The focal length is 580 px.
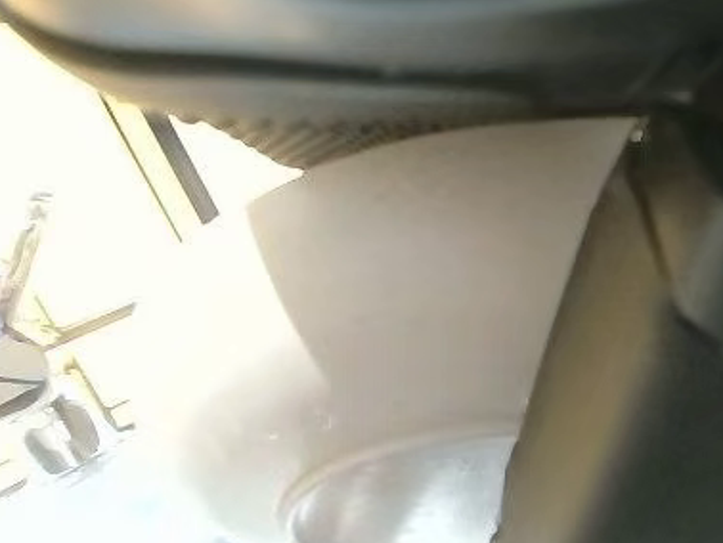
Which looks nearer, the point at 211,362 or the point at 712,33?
the point at 712,33

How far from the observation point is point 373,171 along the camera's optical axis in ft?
0.252

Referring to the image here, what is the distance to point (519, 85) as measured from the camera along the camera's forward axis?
58 mm

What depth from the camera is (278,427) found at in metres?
0.090

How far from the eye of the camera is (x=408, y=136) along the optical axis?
0.073 meters

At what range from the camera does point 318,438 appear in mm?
87

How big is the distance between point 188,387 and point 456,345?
46 mm

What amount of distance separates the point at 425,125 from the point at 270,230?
0.028m

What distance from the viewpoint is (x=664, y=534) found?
0.050 m

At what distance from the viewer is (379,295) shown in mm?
79

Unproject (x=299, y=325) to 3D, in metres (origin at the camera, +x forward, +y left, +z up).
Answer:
(0.085, 0.008, -0.008)

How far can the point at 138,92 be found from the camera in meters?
0.072

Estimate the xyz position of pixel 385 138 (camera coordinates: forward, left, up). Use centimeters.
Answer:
(7.3, -0.3, 1.6)

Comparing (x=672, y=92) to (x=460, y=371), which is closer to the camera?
(x=672, y=92)

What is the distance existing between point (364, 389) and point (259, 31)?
0.046 meters

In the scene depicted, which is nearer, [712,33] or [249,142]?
[712,33]

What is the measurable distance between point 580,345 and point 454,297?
2.1 cm

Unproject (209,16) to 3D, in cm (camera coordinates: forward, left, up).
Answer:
(5.8, 1.3, 2.2)

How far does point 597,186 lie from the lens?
0.063m

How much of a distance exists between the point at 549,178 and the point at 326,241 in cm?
3.1

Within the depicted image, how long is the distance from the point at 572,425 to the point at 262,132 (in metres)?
0.050
